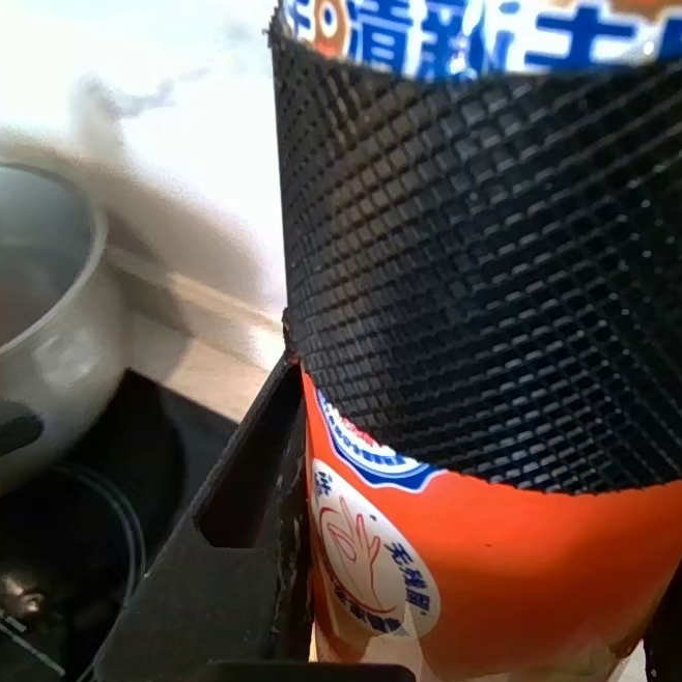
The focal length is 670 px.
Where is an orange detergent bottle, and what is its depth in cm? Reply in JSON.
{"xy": [490, 584], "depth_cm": 7.7}
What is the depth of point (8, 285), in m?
0.48
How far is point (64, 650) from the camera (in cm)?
37.1
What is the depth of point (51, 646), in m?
0.37
